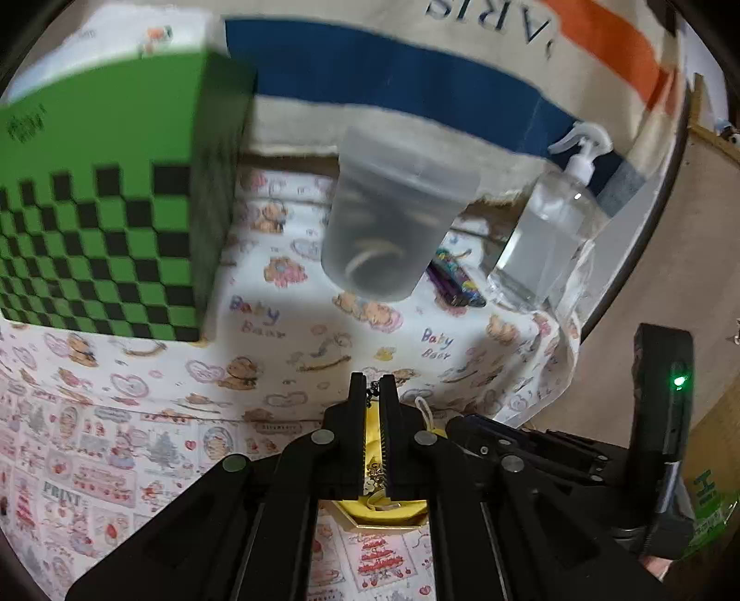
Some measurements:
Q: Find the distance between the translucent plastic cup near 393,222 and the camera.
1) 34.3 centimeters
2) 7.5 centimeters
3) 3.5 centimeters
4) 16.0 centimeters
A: 4
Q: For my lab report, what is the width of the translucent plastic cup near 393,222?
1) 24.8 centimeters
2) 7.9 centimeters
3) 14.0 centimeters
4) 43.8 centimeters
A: 2
